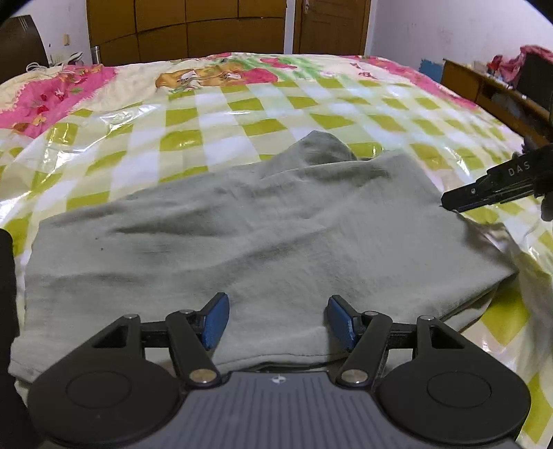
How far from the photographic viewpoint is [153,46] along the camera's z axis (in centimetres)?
147.2

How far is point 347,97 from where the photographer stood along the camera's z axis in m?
0.464

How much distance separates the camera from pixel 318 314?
0.470ft

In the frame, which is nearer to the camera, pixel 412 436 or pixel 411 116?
pixel 412 436

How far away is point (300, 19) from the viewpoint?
1983mm

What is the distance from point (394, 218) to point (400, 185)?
0.043 meters

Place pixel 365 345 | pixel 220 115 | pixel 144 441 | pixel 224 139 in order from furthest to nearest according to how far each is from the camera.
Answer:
pixel 220 115
pixel 224 139
pixel 365 345
pixel 144 441

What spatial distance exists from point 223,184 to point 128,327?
5.99 inches

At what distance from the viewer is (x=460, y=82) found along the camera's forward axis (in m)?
1.121

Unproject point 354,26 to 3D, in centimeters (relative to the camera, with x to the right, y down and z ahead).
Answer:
(89.9, -248.0, 213.9)

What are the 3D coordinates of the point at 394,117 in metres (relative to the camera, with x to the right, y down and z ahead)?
(0.221, -0.228, 0.411)

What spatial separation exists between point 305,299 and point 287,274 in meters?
0.020

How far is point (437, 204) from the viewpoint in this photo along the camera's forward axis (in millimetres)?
212

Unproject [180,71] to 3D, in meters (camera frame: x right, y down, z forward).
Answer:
(-0.299, -0.516, 0.628)

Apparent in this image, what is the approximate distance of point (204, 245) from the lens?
0.572ft

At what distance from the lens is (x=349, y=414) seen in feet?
0.151

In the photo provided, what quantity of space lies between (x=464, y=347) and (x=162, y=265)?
165 millimetres

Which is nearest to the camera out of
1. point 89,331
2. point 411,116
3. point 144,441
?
point 144,441

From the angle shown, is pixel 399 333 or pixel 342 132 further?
pixel 342 132

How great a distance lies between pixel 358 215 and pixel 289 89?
15.87 inches

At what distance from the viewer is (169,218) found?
0.173 meters

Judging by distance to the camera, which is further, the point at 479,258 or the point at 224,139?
the point at 224,139

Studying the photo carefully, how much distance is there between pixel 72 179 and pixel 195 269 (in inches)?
9.87
